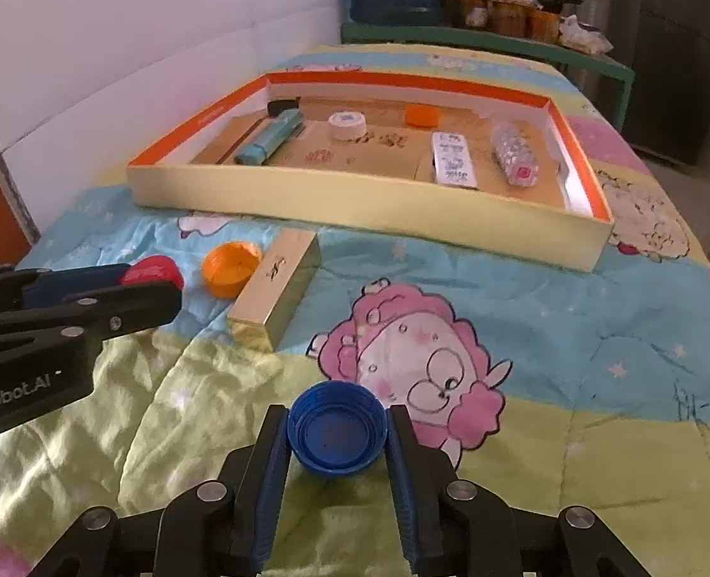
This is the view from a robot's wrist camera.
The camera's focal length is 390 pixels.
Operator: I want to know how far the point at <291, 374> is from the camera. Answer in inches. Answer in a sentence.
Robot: Measured from the camera, the point at <291, 374> is 5.8 in away.
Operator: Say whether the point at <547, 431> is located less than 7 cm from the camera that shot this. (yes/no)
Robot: no
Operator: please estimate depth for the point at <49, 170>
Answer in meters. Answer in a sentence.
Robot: The z-distance from the camera to the point at <49, 170> is 0.245 m.
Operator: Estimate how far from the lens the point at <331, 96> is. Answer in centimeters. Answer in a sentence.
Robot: In camera coordinates, the point at <331, 96> has a depth of 37.9 cm.
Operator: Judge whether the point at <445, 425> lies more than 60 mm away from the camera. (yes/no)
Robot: yes
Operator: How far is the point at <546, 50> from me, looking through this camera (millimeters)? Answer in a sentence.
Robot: Looking through the camera, the point at <546, 50> is about 793 mm away.
